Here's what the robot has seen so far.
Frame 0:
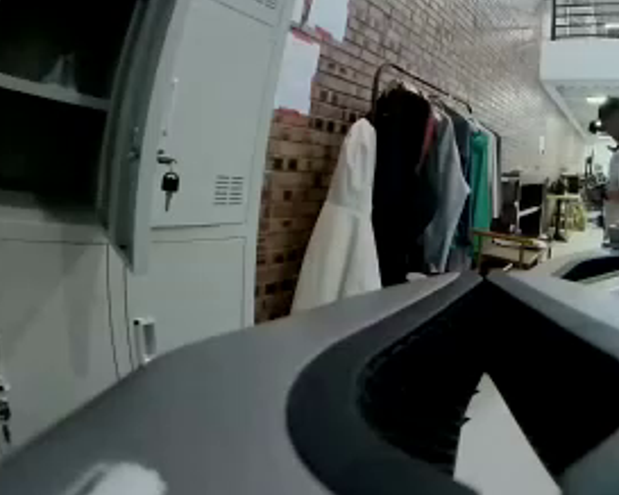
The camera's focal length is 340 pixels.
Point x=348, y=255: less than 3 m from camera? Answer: Yes.
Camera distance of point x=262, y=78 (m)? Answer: 0.76
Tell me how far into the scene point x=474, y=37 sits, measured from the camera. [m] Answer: 2.16
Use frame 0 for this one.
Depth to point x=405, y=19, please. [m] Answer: 1.61
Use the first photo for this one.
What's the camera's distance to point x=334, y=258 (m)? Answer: 1.37
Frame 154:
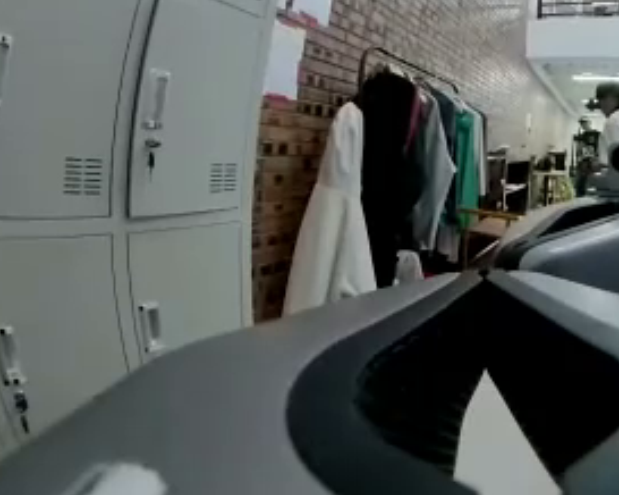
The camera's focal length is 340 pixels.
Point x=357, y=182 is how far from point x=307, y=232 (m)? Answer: 0.28
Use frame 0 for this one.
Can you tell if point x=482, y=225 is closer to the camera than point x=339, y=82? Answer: No.
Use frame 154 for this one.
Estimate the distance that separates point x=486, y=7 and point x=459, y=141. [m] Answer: 1.97
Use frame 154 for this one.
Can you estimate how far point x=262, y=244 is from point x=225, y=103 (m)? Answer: 0.85
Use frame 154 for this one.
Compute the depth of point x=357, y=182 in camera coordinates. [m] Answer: 1.37
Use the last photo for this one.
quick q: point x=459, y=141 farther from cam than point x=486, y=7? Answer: No.
